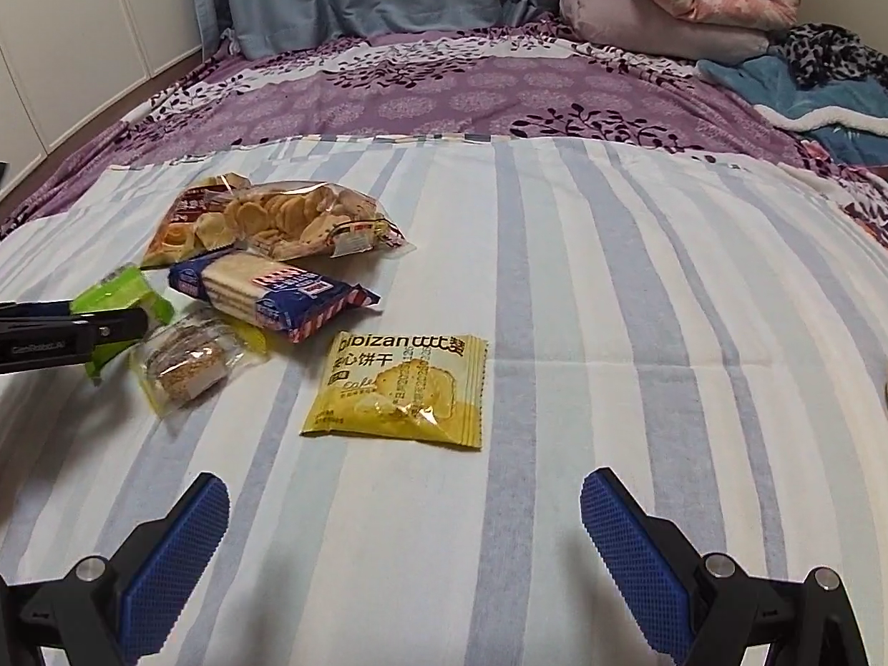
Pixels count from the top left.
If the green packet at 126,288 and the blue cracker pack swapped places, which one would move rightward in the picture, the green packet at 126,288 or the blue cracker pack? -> the green packet
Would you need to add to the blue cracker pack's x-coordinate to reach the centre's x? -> yes
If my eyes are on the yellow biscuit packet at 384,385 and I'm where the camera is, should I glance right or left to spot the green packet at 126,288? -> left
